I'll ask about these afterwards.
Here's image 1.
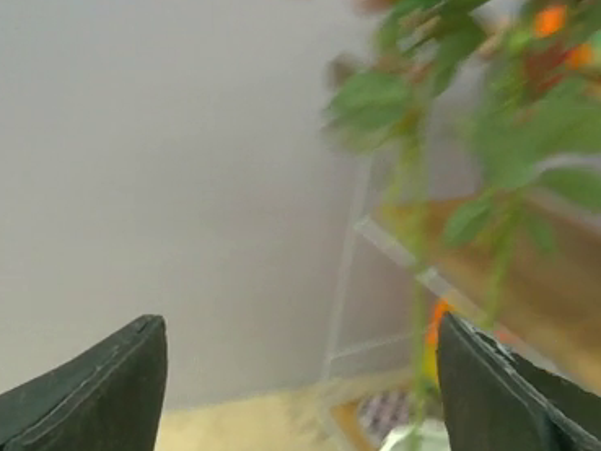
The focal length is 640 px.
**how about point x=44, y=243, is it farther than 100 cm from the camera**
no

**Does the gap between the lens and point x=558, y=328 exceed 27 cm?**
yes

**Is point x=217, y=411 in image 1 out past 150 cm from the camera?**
no

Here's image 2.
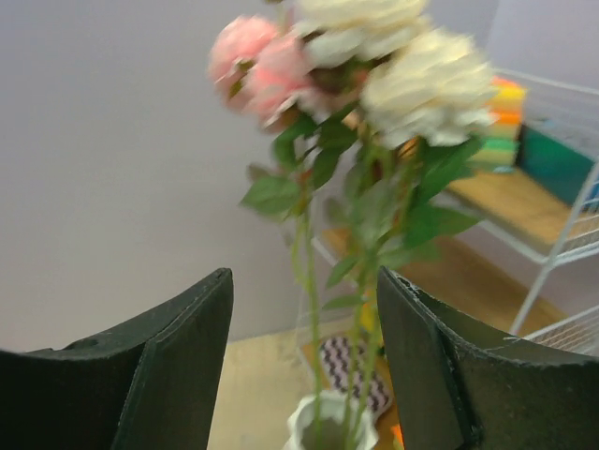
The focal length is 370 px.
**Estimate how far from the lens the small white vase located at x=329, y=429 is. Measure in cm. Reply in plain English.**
It's about 33.0 cm away.

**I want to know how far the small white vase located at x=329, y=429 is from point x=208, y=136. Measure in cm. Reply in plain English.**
Estimated: 36.5 cm.

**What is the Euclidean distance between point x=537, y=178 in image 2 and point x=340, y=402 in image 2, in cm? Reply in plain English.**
My estimate is 26.2 cm.

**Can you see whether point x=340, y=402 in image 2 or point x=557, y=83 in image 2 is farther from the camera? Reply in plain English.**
point x=557, y=83 in image 2

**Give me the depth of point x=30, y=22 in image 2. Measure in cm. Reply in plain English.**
Maybe 36.4 cm.

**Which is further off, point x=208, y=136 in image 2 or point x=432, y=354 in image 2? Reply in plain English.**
Point x=208, y=136 in image 2 is deeper.

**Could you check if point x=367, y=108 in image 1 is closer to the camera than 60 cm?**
yes

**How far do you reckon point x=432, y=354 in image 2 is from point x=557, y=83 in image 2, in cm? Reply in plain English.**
Approximately 44.3 cm.

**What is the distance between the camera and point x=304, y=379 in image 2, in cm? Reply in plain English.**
Around 61.0 cm.

